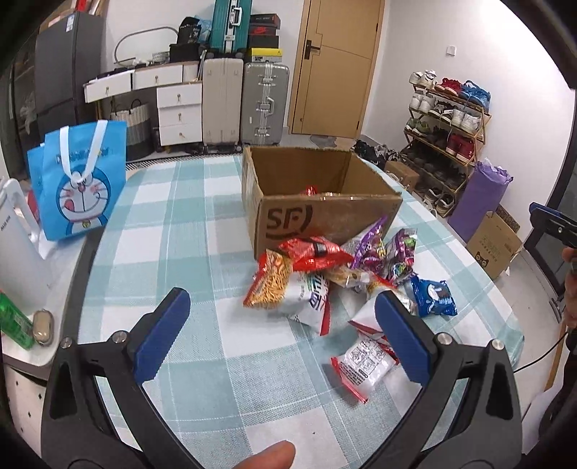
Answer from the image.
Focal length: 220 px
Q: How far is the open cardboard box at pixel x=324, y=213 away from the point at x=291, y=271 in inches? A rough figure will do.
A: approx 4 in
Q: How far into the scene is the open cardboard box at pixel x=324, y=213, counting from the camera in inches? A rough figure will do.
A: It's 14 in away.
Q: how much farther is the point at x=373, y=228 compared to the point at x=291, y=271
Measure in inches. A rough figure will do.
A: 2 in behind.
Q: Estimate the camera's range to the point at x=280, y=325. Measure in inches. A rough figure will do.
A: It's about 13 in away.
